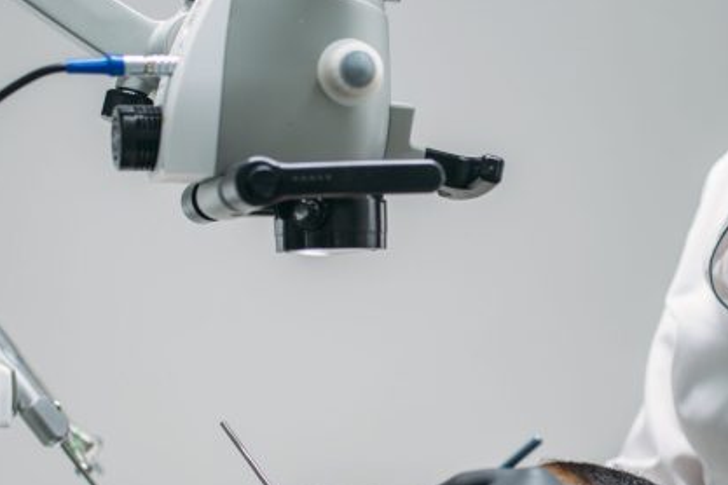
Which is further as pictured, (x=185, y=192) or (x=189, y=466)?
(x=189, y=466)

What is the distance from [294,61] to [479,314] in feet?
4.61

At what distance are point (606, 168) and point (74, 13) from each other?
4.60ft

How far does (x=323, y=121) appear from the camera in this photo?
94 centimetres

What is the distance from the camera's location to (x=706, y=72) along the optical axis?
2.34 meters

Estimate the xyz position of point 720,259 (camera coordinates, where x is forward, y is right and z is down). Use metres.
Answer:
(1.34, 0.36, 0.02)

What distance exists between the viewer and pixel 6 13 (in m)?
2.22

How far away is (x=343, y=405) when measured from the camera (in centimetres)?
227

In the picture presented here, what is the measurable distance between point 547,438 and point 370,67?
1.50m

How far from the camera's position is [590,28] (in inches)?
90.6

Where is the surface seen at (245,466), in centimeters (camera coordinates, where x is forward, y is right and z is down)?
(225, -19, 36)

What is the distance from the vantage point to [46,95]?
224 centimetres

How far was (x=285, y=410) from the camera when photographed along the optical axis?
2.26 metres

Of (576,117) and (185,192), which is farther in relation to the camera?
(576,117)

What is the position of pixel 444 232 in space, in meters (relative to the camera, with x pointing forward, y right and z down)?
(2.29, 0.14, -0.02)

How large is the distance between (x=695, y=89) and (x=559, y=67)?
25 centimetres

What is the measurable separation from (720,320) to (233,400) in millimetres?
1102

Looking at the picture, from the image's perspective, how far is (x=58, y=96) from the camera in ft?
7.35

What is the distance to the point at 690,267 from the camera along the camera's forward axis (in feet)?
4.83

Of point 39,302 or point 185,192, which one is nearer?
point 185,192

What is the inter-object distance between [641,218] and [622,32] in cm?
32
